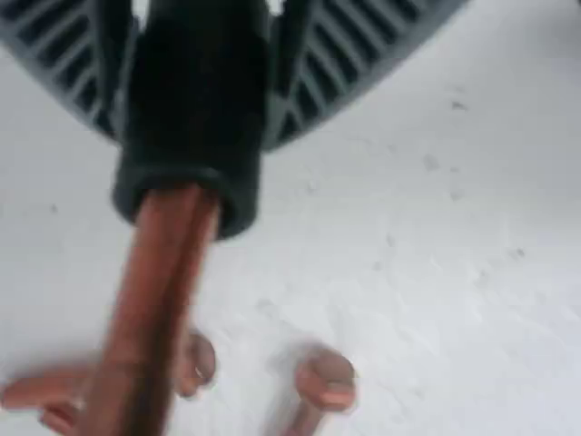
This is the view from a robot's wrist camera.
If I'm looking through this camera, how far away is the spot at [226, 406]? Answer: Approx. 19.4 centimeters.
Is the spot at [174, 162] farther from the camera than the spot at [449, 396], or is it the other way around? Answer: The spot at [449, 396].
Depth of the spot at [277, 369] from the viewer? Answer: Approx. 20.0 centimeters.
In this picture, how far from the camera is the spot at [441, 384]? Answer: Approx. 19.3 centimeters.
